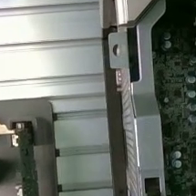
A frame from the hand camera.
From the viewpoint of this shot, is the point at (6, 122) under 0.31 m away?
No
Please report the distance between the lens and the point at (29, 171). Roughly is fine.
About 0.34 m
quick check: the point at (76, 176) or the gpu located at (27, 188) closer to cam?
The gpu located at (27, 188)
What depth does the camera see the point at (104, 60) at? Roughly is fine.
About 0.39 m
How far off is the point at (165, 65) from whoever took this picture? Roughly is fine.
About 0.38 m
